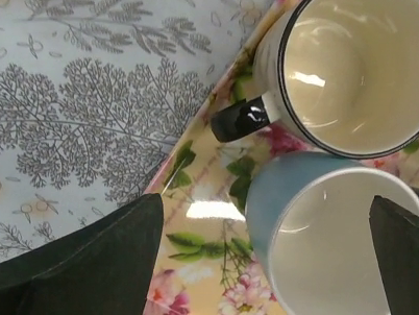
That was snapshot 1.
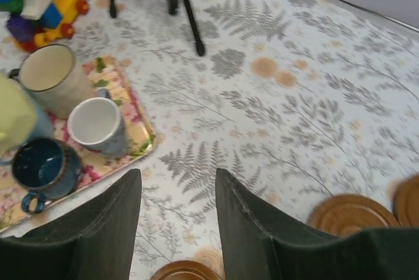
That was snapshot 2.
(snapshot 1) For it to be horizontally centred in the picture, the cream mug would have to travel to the left.
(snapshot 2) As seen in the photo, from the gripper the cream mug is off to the left.
